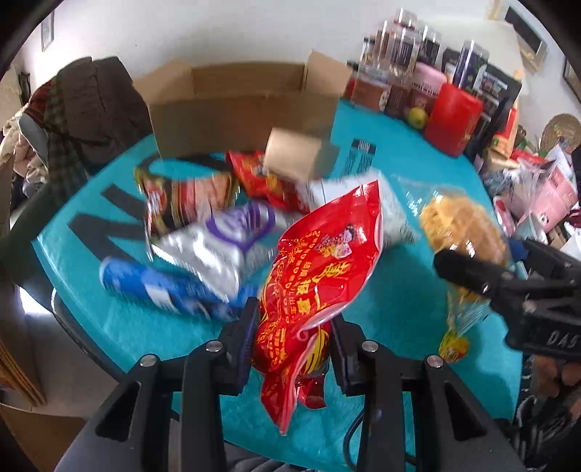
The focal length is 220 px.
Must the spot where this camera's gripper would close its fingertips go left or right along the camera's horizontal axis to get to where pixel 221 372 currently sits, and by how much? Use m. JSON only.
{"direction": "left", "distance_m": 0.023}

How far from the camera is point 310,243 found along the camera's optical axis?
0.106 m

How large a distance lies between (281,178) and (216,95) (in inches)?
4.95

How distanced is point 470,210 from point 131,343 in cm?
26.7

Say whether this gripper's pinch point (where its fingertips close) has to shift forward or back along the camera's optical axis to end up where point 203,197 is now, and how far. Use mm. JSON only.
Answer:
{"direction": "forward", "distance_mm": 28}

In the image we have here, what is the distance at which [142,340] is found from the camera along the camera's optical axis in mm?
129

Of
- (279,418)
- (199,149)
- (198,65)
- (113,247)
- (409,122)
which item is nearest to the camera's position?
(279,418)

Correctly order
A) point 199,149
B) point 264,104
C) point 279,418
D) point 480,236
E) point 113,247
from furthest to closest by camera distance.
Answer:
point 199,149, point 264,104, point 113,247, point 480,236, point 279,418

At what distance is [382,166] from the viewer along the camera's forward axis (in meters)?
0.286

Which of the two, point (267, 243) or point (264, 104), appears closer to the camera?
point (267, 243)

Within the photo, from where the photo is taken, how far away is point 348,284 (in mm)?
86

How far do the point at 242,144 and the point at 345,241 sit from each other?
22.1cm

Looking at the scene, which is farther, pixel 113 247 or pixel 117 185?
pixel 117 185

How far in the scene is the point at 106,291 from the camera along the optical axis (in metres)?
0.143

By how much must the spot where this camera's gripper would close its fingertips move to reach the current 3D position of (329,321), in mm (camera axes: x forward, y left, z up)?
(-36, -18, 1)

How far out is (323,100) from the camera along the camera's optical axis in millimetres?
218

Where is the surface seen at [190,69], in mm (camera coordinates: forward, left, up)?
(300, 193, 342)

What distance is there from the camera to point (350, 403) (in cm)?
12.2

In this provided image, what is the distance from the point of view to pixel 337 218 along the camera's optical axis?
104mm

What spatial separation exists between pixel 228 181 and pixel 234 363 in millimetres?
151

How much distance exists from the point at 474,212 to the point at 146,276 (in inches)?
9.32

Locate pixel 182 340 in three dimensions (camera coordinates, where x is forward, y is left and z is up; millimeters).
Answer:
(136, 77, -68)

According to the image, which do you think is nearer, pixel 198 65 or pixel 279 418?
pixel 279 418

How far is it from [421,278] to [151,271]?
9.09 inches

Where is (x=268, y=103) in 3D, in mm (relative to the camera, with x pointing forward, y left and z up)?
(210, 23, 157)

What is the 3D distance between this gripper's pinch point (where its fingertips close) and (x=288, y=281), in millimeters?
34

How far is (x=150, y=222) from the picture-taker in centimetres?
14.6
